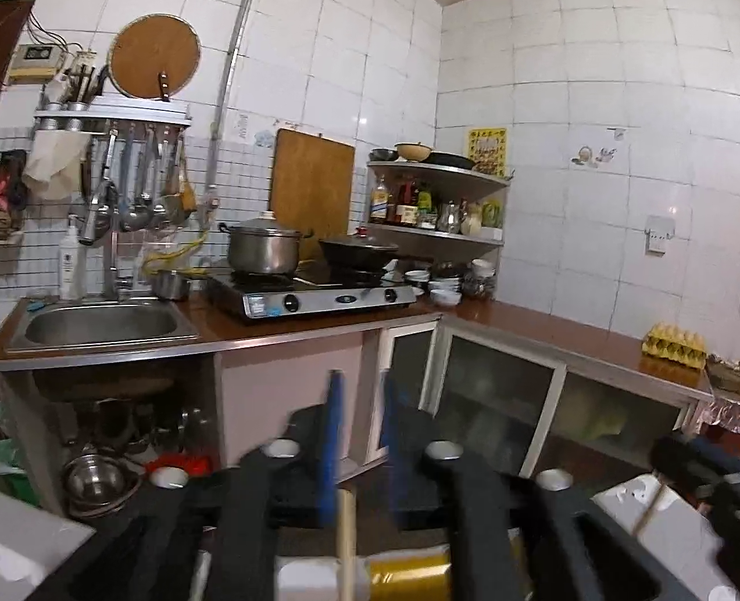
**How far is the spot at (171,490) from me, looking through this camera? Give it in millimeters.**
60 millimeters

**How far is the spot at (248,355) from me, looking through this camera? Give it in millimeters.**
935 millimeters

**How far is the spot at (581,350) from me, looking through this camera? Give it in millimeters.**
1088 millimeters

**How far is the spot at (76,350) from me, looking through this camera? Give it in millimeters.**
587 millimeters

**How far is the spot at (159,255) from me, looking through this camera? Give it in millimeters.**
1119 millimeters

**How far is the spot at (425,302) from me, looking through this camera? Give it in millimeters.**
1558 millimeters

